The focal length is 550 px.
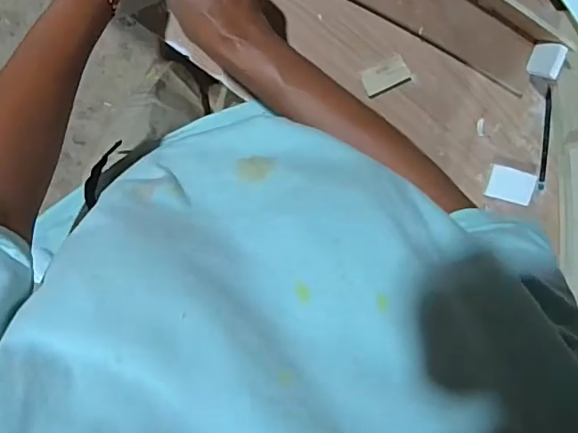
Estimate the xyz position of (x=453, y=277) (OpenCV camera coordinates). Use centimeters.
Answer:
(7.9, 2.9, 25.2)

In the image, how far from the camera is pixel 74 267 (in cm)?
24.7

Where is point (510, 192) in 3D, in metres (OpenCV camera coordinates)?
(0.247, -0.021, 0.571)

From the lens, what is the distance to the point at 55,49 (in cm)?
31.7

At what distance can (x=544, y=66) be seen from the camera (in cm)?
47.8

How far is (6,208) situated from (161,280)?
0.105 m

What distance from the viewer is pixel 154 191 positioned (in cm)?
31.0

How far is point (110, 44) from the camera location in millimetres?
1213

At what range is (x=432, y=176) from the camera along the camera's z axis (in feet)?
1.272

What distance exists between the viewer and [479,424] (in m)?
0.199

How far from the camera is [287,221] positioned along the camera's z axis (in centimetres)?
28.5

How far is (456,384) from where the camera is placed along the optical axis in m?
0.213

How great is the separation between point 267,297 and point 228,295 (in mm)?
18

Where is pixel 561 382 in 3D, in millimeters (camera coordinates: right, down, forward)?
(121, 71, 209)
